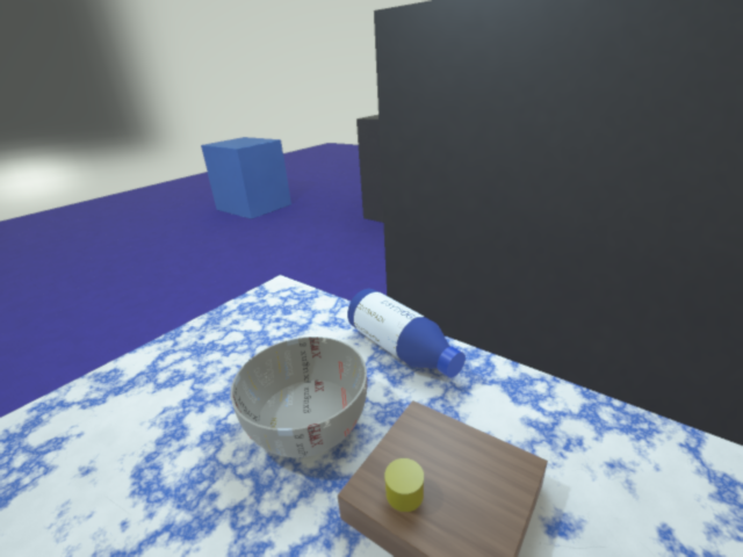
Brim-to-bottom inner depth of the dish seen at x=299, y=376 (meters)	0.05
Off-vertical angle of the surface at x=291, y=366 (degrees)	18
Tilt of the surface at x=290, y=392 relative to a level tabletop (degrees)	1
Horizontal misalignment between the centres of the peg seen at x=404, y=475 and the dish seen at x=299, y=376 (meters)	0.14
